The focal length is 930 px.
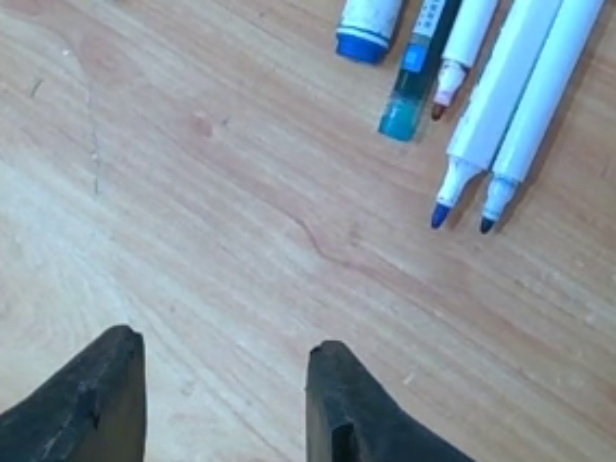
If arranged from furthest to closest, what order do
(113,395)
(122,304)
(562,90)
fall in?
1. (122,304)
2. (562,90)
3. (113,395)

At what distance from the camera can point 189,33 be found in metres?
0.30

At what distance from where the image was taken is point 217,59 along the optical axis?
0.982 feet

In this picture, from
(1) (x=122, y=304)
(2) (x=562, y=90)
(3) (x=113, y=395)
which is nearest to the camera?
(3) (x=113, y=395)

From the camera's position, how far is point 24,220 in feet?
1.07

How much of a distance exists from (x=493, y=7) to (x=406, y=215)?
62 mm

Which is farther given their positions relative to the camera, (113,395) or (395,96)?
(395,96)

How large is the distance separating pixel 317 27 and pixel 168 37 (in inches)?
2.13

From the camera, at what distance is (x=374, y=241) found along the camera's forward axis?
0.27m

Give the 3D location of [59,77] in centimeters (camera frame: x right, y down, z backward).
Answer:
(-8.8, -5.4, -32.5)

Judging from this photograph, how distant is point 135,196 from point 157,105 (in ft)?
0.10

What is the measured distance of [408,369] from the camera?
267mm

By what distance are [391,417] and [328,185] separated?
0.586 ft

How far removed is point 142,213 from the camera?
12.11 inches

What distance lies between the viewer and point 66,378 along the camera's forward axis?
0.393 feet

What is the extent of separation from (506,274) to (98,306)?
0.14m

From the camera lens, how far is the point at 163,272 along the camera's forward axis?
0.992 feet

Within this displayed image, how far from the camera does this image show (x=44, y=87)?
328 millimetres

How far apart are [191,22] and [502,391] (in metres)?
0.15

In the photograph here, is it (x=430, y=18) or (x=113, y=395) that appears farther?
(x=430, y=18)

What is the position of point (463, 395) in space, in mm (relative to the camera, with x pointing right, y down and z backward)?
(43, 46, -261)

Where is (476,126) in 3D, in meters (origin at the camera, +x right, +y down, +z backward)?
(0.045, -0.028, -0.253)
